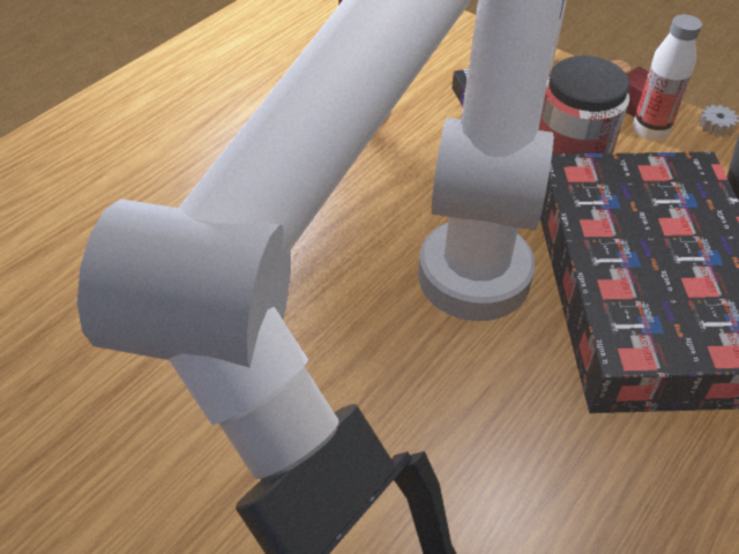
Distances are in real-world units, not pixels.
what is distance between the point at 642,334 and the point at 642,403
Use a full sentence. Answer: Between the point at 642,334 and the point at 642,403, the distance is 60 millimetres.
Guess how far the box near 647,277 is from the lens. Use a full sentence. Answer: The distance between the lens and the box near 647,277 is 764 millimetres.
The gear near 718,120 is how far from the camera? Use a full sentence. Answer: The distance between the lens and the gear near 718,120 is 983 millimetres.
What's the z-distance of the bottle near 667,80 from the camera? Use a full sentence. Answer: In this image, the depth of the bottle near 667,80 is roughly 919 millimetres.
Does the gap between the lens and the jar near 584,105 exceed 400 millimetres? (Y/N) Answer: Y
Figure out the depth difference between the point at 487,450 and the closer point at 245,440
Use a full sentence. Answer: Measured from the camera, the point at 487,450 sits behind the point at 245,440 by 255 millimetres.
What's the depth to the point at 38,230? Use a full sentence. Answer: By my estimate, the point at 38,230 is 869 millimetres from the camera.
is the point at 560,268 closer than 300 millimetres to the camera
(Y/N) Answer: N
